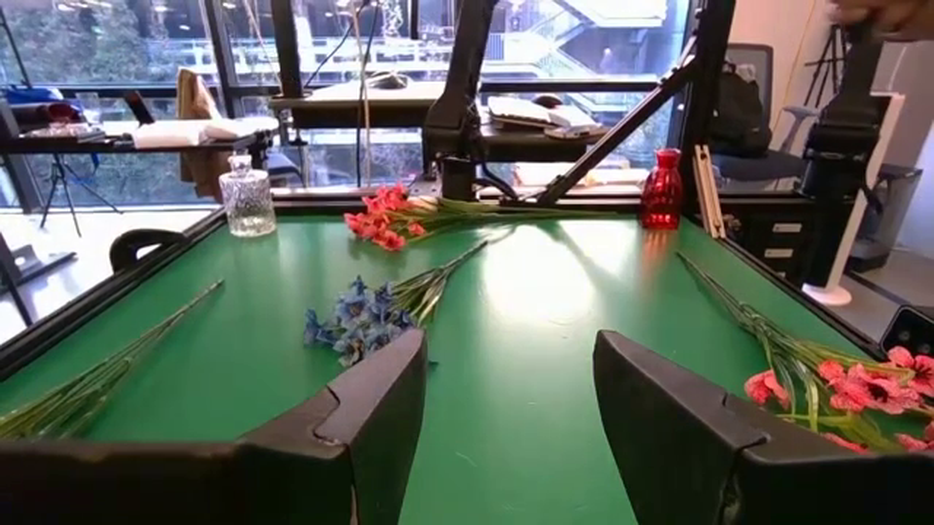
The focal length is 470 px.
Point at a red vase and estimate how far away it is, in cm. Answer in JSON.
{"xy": [663, 191], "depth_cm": 70.6}
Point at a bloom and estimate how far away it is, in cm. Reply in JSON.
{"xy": [763, 384], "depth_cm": 34.3}
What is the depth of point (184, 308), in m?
0.47
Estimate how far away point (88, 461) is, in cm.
3.7
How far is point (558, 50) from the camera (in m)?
3.41
